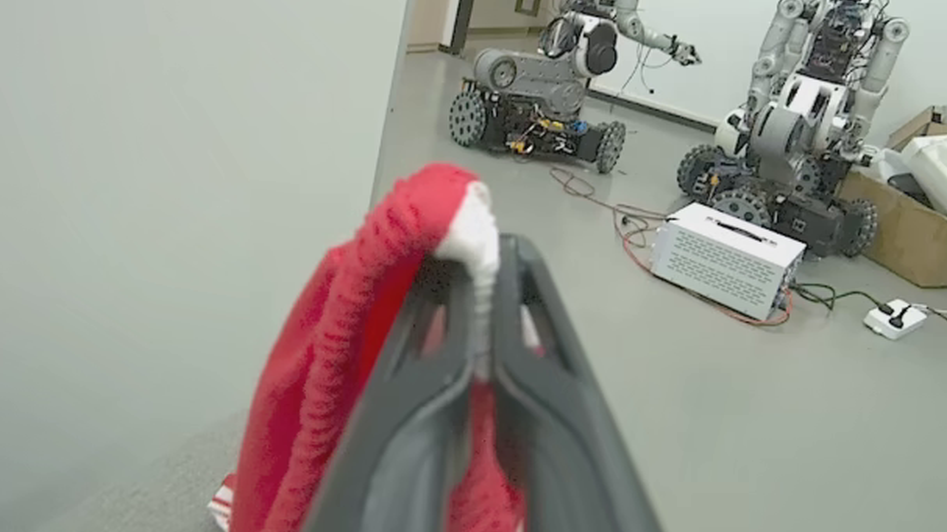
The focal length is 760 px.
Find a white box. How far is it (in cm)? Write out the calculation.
Position in the image: (723, 258)
Opposite edges: (659, 229), (785, 285)
Span in the image = sqrt((785 - 659)**2 + (285 - 229)**2) = 138 px
True span ~ 36.0 cm
Distance from the camera = focal length * true span / span in the image = 760 * 36.0 / 138 = 198.3 cm
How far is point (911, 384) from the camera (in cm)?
192.2
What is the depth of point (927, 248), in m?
2.670
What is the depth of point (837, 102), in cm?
279.4
